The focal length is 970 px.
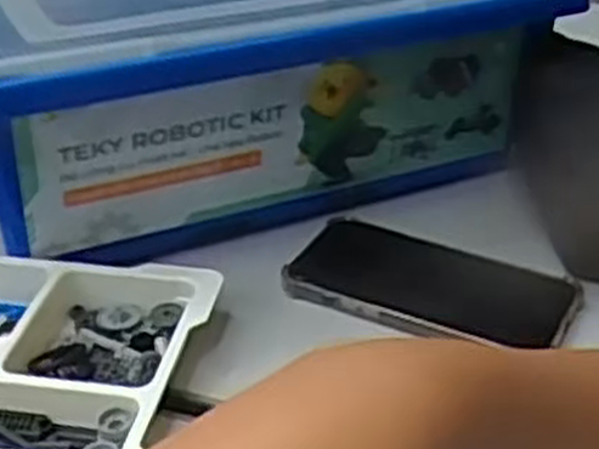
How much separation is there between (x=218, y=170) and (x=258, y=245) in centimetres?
5.7

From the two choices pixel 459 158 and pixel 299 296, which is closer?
pixel 299 296

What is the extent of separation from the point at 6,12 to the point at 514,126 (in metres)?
0.33

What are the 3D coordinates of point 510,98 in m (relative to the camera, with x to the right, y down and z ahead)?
(0.138, -0.082, 0.633)

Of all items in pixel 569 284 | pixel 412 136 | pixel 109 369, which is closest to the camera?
pixel 109 369

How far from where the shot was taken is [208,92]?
53.6 cm

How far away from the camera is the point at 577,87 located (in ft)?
2.10

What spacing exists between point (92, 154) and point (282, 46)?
0.12 meters

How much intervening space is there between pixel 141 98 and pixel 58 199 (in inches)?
3.03

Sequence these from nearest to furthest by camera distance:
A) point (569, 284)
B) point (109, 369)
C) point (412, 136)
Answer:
point (109, 369) < point (569, 284) < point (412, 136)

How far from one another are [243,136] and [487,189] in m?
0.19

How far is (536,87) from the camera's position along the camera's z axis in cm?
63.0

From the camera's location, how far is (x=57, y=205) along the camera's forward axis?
0.55 meters

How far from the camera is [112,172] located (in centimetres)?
54.7

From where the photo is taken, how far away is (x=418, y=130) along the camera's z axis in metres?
0.63

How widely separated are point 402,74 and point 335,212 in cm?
10.1

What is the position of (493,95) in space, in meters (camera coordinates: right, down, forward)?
(0.126, -0.084, 0.629)

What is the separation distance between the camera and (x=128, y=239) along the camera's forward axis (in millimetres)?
572

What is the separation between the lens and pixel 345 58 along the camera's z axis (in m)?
0.57

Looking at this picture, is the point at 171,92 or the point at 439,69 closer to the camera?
the point at 171,92

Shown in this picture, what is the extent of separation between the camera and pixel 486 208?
2.223 feet

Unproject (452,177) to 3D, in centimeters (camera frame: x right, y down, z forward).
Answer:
(10.4, -3.2, 66.2)
